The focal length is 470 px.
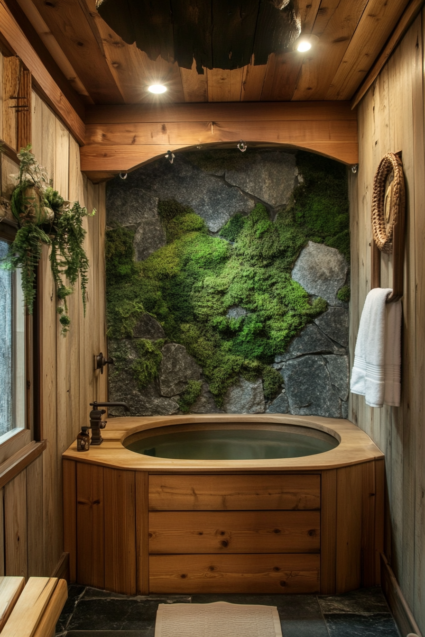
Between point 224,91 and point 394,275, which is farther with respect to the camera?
point 224,91

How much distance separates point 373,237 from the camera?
2154mm

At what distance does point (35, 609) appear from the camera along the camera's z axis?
105cm

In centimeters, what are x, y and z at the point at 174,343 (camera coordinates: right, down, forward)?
(-24, 16, 305)

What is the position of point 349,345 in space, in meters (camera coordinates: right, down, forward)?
(0.85, 0.17, 2.91)

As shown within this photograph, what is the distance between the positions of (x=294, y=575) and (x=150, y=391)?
1.41 metres

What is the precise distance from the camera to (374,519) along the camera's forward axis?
6.97 feet

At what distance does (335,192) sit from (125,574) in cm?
242

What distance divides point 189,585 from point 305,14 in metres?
2.39

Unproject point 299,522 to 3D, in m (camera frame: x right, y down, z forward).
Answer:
(0.38, 0.89, 2.06)

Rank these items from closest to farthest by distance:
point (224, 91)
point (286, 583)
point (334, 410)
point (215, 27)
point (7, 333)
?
point (215, 27) → point (7, 333) → point (286, 583) → point (224, 91) → point (334, 410)

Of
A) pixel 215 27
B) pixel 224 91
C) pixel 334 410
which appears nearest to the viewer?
pixel 215 27

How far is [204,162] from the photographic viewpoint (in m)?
3.04

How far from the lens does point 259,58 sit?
1500 mm

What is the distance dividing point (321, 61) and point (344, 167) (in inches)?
35.1

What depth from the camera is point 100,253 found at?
2934 millimetres

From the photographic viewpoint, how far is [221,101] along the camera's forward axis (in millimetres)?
2566

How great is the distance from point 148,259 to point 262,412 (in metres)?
1.23

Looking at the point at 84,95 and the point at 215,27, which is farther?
the point at 84,95

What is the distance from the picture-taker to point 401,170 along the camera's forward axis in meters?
1.87

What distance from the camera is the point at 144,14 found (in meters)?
1.30

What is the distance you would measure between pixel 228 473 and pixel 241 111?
1.90 m
